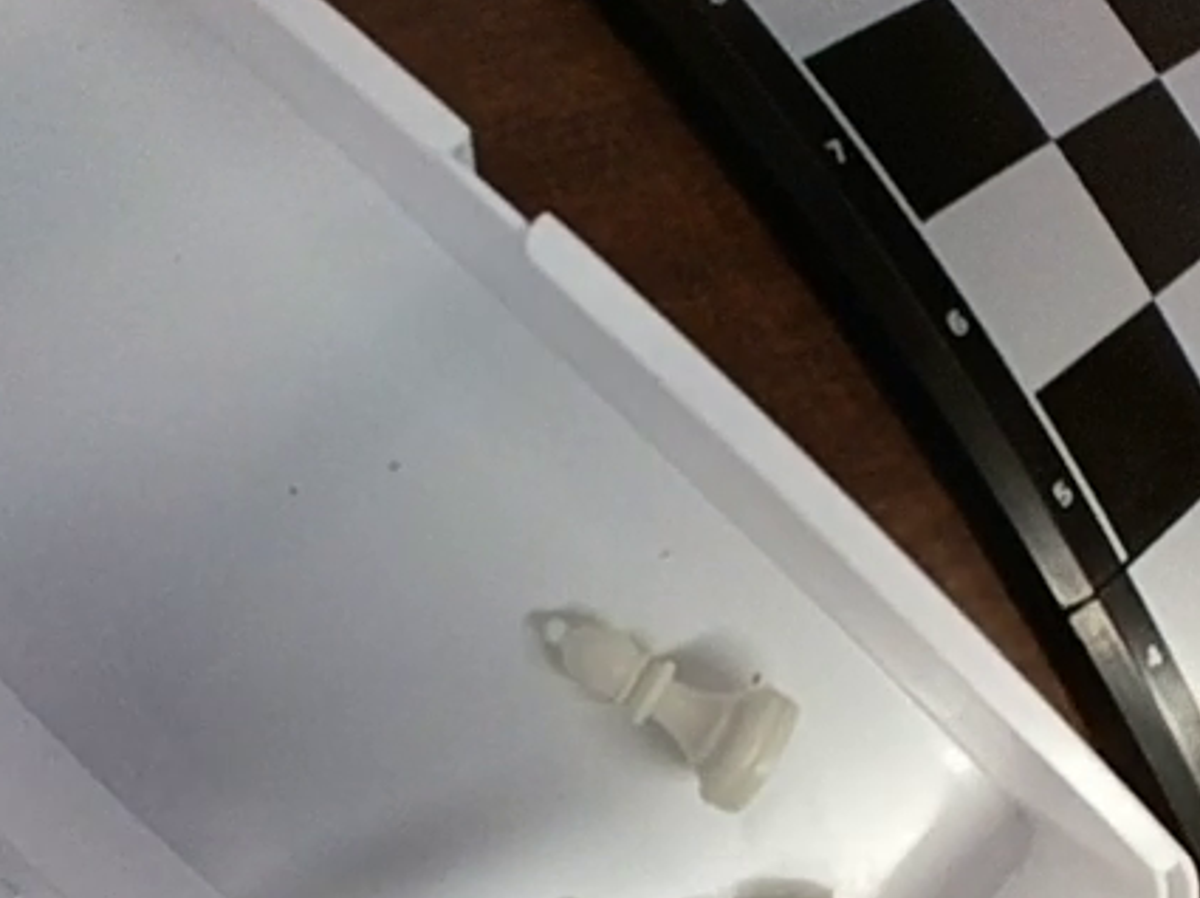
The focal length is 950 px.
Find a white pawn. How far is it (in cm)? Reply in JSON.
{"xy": [729, 732], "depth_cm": 13.2}
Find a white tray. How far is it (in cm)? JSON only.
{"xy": [190, 422], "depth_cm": 12.9}
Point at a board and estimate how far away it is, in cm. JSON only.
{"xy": [1170, 182], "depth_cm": 14.3}
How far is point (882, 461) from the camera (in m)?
0.15
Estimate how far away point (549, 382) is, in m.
0.14
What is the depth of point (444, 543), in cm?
13.7
